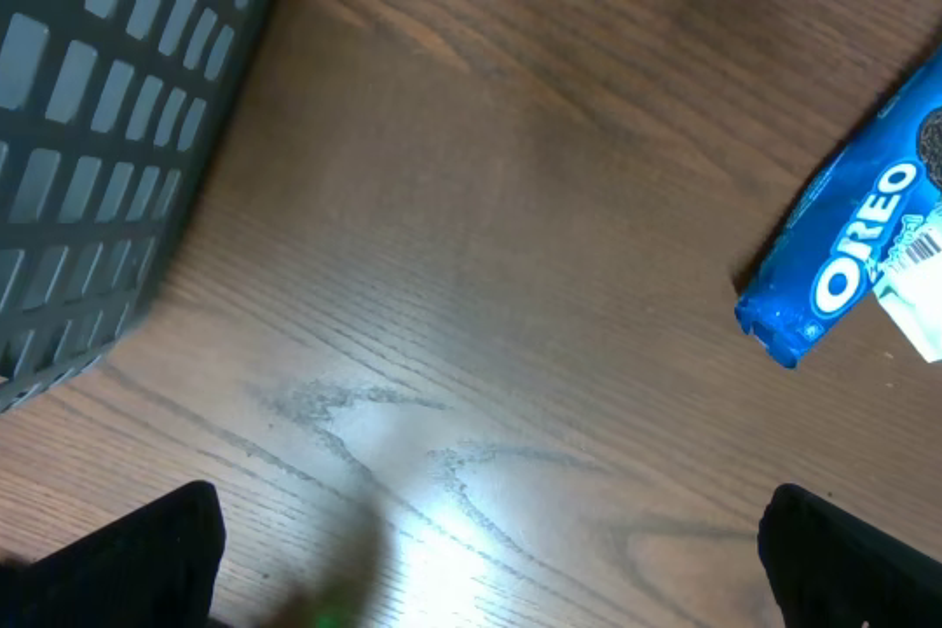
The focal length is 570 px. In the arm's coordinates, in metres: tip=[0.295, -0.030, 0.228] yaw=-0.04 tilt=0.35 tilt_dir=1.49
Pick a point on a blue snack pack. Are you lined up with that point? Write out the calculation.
Blue snack pack: at (873, 194)
Where the gripper would land: (480, 329)
Error right in the picture ~ 0.205 m
Error up in the picture ~ 0.077 m
Picture right, in the arm's axes = (cos(yaw), sin(yaw)) = (cos(-0.04), sin(-0.04)) = (0.999, -0.040)
Picture up, in the arm's axes = (-sin(yaw), cos(yaw)) = (0.040, 0.999)
Move = error right * picture right + error up * picture up = 0.205 * (0.999, -0.040) + 0.077 * (0.040, 0.999) = (0.208, 0.069) m
New position = tip + move = (0.295, -0.030) + (0.208, 0.069) = (0.503, 0.039) m
Length of the move = sqrt(0.208**2 + 0.069**2) = 0.219 m
Lined up (within 0.02 m)? 0.219 >= 0.02, so no
